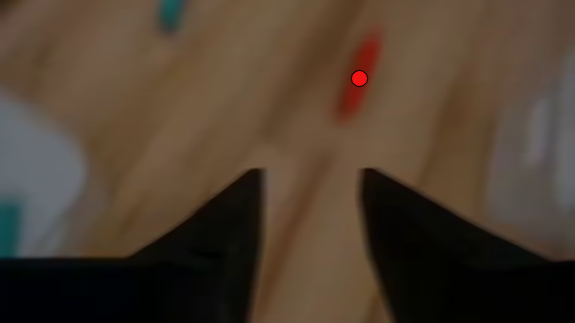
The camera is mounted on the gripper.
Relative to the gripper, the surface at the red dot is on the right.
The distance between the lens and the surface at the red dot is 0.317 m.
